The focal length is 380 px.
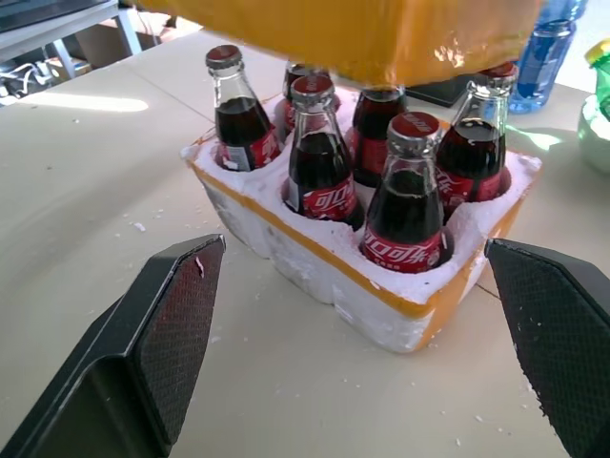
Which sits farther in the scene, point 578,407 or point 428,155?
point 428,155

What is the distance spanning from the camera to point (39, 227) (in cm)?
45.0

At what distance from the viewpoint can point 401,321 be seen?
23.3 centimetres

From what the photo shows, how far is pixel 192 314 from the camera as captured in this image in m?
0.08

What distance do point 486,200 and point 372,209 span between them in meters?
0.09

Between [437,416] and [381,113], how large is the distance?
228 mm

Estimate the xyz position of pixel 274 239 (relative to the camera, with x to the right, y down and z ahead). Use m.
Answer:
(-0.021, 0.009, 0.305)

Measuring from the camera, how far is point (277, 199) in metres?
0.28

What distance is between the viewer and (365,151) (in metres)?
0.30

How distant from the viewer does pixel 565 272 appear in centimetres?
7.3

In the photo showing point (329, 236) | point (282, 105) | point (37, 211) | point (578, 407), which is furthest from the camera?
point (37, 211)

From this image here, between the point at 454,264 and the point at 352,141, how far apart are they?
0.14 meters

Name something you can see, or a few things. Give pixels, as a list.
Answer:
- green bottle (599, 57)
- blue-capped water bottle (547, 48)

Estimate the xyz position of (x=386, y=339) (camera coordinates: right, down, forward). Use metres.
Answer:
(0.062, 0.079, 0.268)

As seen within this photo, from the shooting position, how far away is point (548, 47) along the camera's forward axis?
0.47m

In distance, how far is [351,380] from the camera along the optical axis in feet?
0.96

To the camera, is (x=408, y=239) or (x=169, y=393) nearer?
(x=169, y=393)

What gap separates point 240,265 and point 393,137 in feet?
0.73
